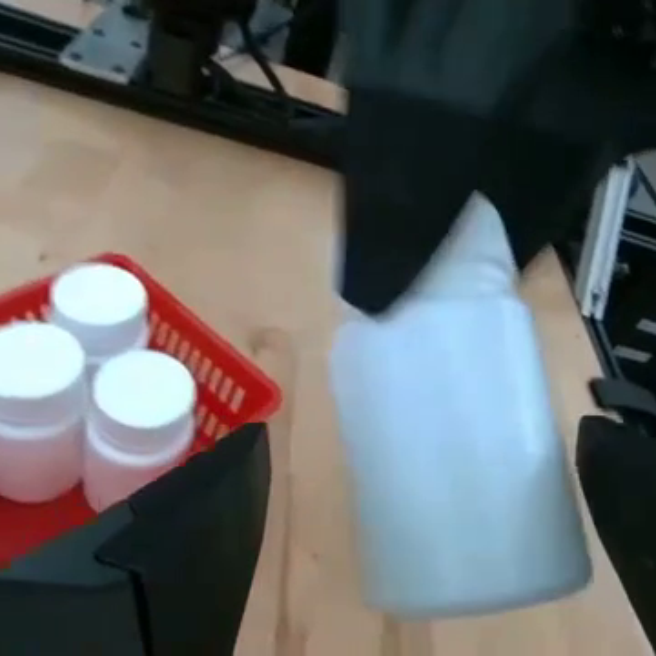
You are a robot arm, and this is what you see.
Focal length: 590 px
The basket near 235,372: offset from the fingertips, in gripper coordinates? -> 2.7 in left, 1.9 in down and 5.6 in forward.
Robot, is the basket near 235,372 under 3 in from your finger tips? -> No.
